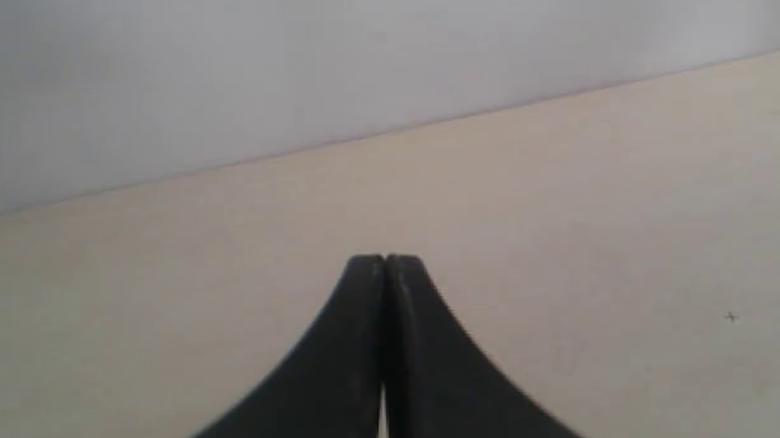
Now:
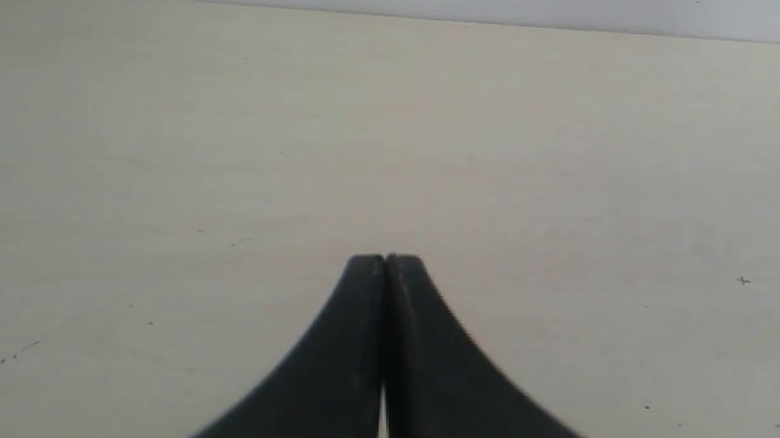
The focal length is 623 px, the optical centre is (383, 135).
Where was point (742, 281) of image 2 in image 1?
[731, 318]
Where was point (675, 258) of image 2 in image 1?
[668, 312]
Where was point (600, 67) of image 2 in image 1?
[568, 132]
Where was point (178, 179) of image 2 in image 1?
[218, 357]
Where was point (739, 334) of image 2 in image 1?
[737, 374]
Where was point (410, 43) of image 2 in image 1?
[394, 157]
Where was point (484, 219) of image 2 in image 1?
[492, 320]
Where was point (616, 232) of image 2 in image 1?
[611, 301]
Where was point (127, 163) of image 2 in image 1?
[172, 353]
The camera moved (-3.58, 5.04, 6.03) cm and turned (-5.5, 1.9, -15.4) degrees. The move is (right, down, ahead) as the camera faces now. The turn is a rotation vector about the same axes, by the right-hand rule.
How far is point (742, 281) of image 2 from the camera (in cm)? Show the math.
Match in image 1: (731, 318)
Lens distortion: small
Without the rotation = (731, 318) rotated by (5.5, -1.9, 15.4) degrees = (645, 331)
Disparity in x = 645 - 742 = -97 px
Pixels from centre = 645 - 383 = 262 px
Depth = (focal length * move right - pixels from centre * move ahead) / disparity = (623 * (-3.58) - 262 * 6.03) / (-97) = (-2230.34 - 1579.86) / (-97) = -3810.2 / (-97) = 39.3 cm
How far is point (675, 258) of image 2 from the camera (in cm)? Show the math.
Match in image 1: (668, 312)
Lens distortion: small
Without the rotation = (668, 312) rotated by (5.5, -1.9, 15.4) degrees = (589, 311)
Disparity in x = 589 - 675 = -86 px
Pixels from centre = 589 - 383 = 206 px
Depth = (focal length * move right - pixels from centre * move ahead) / disparity = (623 * (-3.58) - 206 * 6.03) / (-86) = (-2230.34 - 1242.18) / (-86) = -3472.52 / (-86) = 40.4 cm
